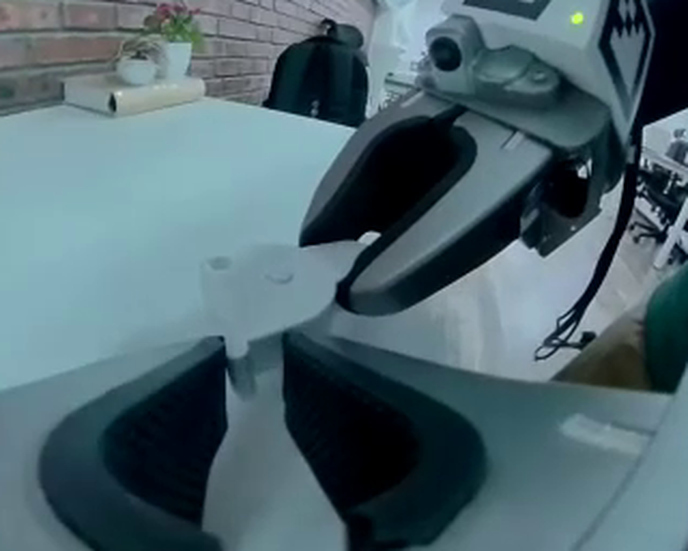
z offset the spot at 390,46 from the spot at 407,246: 2.297 meters
real distance the spot at 121,224 to the spot at 237,85: 0.890 meters
farther from viewpoint the spot at 121,224 vs the spot at 1,270: the spot at 121,224
the spot at 183,227 camera distance: 0.211 meters
depth reading for the spot at 136,222: 0.197 meters
depth to the spot at 237,85: 0.858 meters
3D dist the spot at 183,227 to the spot at 407,246: 0.161 meters
